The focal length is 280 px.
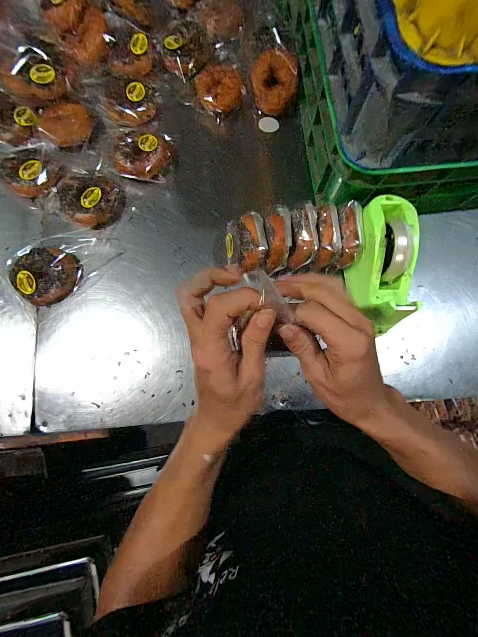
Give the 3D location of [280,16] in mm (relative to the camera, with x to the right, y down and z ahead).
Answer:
(76, -552, 511)

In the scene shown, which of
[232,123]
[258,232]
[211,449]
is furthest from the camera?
[232,123]

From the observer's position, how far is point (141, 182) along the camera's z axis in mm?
510

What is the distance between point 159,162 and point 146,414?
0.439 metres

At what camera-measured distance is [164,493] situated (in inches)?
10.30

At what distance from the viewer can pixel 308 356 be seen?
9.11 inches

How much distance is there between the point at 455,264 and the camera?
0.511 meters

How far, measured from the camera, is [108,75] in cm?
53.0

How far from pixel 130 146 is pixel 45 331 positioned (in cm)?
35.3

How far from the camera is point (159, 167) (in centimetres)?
50.3

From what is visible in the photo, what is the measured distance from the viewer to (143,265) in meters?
0.502

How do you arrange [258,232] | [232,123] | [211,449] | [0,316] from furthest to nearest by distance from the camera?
[232,123] > [0,316] > [258,232] > [211,449]

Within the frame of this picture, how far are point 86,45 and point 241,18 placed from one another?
0.294 metres

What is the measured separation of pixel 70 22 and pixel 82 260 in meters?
0.427

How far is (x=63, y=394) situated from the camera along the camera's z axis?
0.468 metres

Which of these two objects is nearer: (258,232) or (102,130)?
(258,232)

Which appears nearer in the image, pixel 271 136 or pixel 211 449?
pixel 211 449

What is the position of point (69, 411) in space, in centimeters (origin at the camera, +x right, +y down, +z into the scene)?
(-28.2, 15.5, 46.4)

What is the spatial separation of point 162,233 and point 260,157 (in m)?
0.242

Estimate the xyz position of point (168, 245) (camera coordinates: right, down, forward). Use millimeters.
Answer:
(-129, -132, 508)

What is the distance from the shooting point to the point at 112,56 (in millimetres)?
523

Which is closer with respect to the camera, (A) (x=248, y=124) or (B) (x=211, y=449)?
(B) (x=211, y=449)

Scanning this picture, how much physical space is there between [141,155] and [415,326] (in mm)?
559
